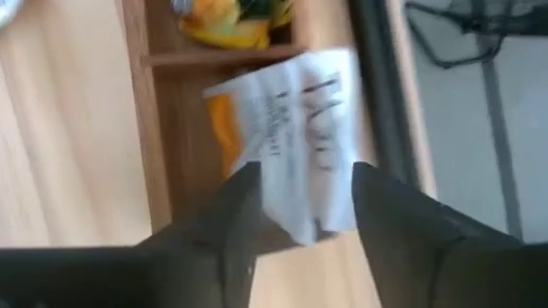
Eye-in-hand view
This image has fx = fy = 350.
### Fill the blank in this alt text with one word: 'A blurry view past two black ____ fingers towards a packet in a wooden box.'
gripper

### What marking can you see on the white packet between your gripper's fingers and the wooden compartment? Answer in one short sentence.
It has dark printed lettering on it.

### How far must I translate sideways so my jaws align with the white tea sachet at (297, 126), in centimetres? Answer in JSON. Positive means right.
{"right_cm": -0.3}

### For alignment with the white tea sachet at (297, 126), how much vertical motion in the tool frame does the gripper need, in centimetres? Answer in JSON. Use signs: + is down.
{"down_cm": -0.7}

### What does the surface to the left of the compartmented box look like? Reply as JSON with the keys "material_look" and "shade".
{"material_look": "wood", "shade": "light"}

### How far is the white tea sachet at (297, 126) in front of your fingers, counting only the direction they point, in centimetres? Answer in JSON.
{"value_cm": 2.5}

